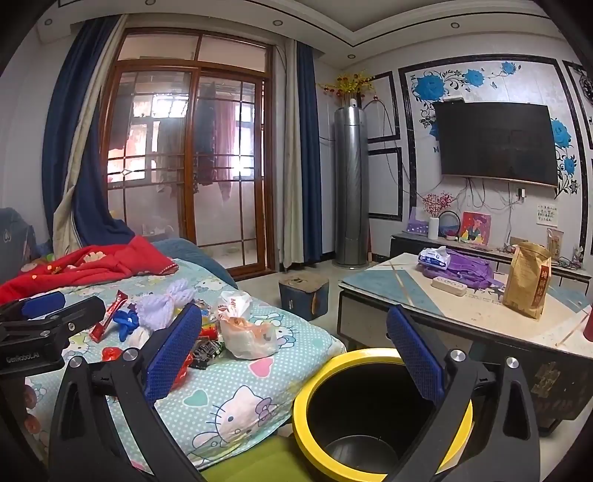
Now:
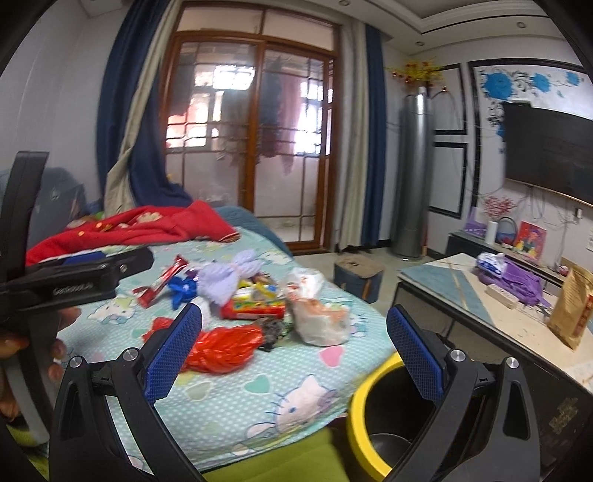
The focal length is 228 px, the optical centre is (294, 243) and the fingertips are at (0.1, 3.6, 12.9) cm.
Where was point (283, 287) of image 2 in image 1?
[215, 310]
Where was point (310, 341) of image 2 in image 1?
[239, 356]
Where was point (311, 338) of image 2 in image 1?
[240, 353]
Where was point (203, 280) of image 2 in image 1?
[141, 311]
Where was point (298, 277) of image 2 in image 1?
[226, 300]
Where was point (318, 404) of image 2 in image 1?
[256, 412]
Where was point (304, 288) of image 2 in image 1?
[233, 309]
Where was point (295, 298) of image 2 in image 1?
[222, 318]
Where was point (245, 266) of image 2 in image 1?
[179, 295]
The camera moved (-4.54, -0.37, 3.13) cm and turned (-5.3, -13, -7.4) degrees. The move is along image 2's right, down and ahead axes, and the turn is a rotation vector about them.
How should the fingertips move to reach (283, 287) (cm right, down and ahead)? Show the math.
Match in image 1: (215, 310)
Lens distortion: too large to triangulate
Depth ~ 36.2 cm
Right of the camera = (x - centre x) * depth / focal length = (283 - 294) * 36.2 / 228 = -1.7 cm
Down from the camera = (y - centre y) * depth / focal length = (287 - 243) * 36.2 / 228 = 7.0 cm
From the fingertips = (right, down, depth) - fingertips = (-1.7, 7.0, 36.2) - (0.1, 3.6, 12.9) = (-1.8, 3.4, 23.3) cm
Would closing now pinch that exact spot? no
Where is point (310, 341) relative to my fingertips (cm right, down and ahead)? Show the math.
Match in image 1: (239, 356)
Lens distortion: too large to triangulate
Depth ~ 26.5 cm
Right of the camera ~ 2.0 cm
Down from the camera ~ 12.2 cm
From the fingertips = (right, down, depth) - fingertips = (2.0, 12.2, 26.5) - (0.1, 3.6, 12.9) = (1.9, 8.6, 13.6) cm
Would closing now pinch that exact spot? no
